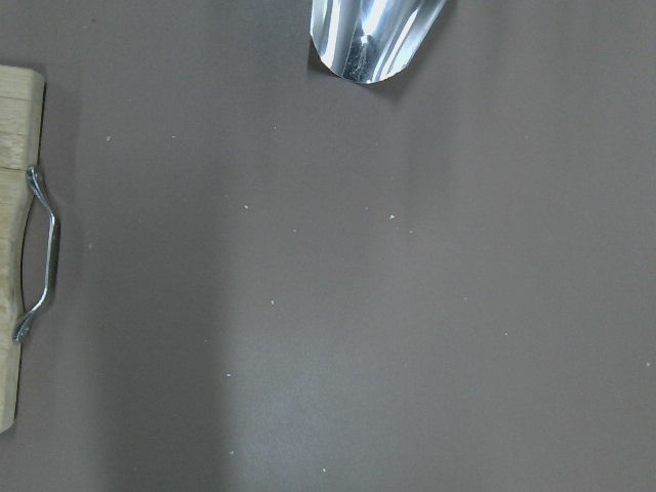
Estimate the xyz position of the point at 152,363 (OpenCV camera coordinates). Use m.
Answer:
(-0.124, 0.084, 0.333)

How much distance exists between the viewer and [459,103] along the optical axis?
34.0cm

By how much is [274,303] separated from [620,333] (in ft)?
0.86

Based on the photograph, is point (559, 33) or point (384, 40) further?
point (559, 33)

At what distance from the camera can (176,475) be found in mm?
338

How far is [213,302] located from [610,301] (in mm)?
293

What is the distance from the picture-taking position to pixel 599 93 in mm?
347

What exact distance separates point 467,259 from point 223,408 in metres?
0.21

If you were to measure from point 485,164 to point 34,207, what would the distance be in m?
0.32

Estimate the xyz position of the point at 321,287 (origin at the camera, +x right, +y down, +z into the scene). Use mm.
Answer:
(-6, 31, 339)

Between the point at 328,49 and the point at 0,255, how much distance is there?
0.25 meters

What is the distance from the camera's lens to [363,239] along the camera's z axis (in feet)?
1.11

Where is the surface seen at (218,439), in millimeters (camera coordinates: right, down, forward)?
(-79, 139, 339)

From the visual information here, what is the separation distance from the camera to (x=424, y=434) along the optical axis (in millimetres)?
350

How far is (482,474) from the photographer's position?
0.35m

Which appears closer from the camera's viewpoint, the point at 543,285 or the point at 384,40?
the point at 384,40

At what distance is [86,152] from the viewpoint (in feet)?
1.06

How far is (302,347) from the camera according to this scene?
13.39 inches

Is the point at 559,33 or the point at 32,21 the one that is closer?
the point at 32,21

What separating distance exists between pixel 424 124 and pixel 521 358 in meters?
0.19

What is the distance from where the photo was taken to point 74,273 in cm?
32.6
